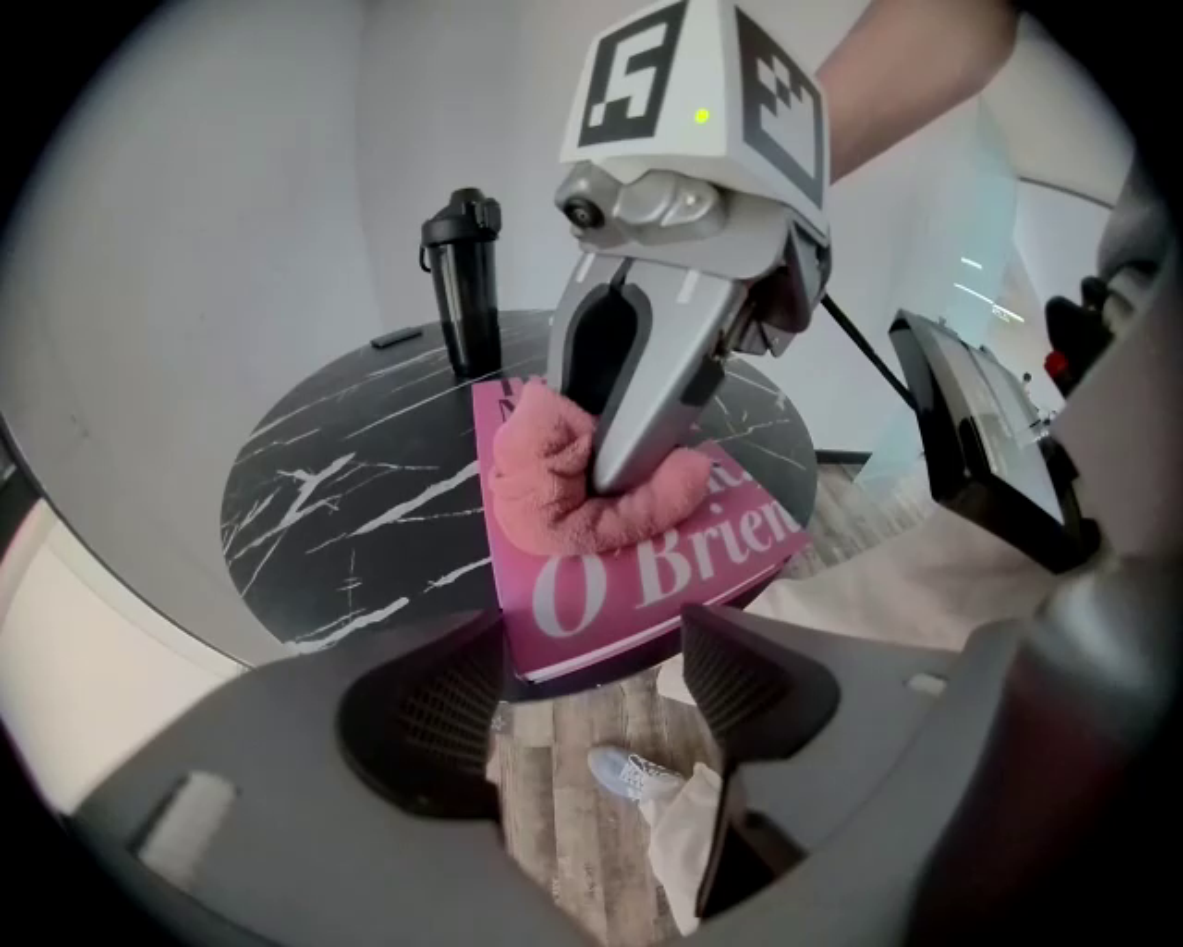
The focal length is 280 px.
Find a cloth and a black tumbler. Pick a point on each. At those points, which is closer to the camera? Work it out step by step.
Cloth: at (564, 491), depth ≈ 12.3 cm
Black tumbler: at (464, 280), depth ≈ 26.1 cm
Depths: 12.3 < 26.1
Closer to the camera: cloth
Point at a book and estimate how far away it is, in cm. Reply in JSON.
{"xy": [647, 583], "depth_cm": 11.2}
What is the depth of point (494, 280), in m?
0.29
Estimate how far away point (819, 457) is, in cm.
136.8
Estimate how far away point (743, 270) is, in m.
0.08
